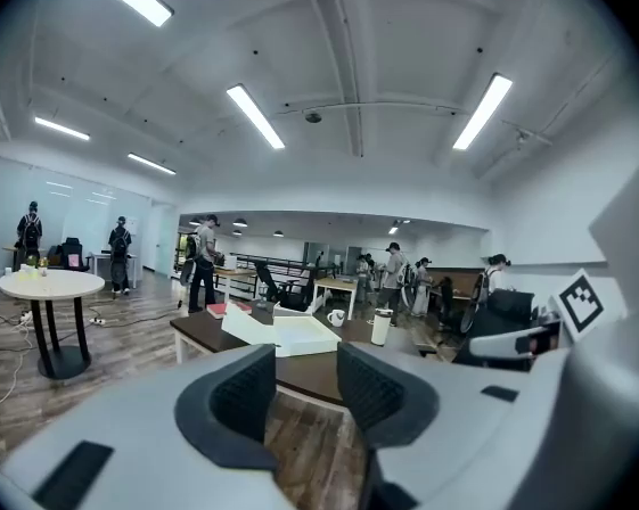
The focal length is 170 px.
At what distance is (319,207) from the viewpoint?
3.371 meters

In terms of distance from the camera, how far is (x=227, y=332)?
706 millimetres

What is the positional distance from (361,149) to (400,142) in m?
0.745

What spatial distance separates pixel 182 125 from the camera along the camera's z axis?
2.476 meters

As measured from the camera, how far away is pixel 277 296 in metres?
2.690

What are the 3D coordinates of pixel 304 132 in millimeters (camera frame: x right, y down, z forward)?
(-245, -2340, 2866)

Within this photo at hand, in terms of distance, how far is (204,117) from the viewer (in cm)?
237.4

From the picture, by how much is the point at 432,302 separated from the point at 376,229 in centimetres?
263.6

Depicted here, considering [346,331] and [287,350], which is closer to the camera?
[287,350]

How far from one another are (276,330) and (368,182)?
10.365 ft

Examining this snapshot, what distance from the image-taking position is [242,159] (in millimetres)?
3772

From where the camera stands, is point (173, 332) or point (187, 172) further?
point (187, 172)

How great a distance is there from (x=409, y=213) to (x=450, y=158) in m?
1.265

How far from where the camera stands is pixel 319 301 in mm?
3868

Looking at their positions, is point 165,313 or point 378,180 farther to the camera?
point 378,180

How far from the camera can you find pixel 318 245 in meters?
5.119

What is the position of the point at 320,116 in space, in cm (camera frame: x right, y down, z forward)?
(4.2, -164.3, 172.2)

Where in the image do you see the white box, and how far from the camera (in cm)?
(291, 331), 85.7 cm
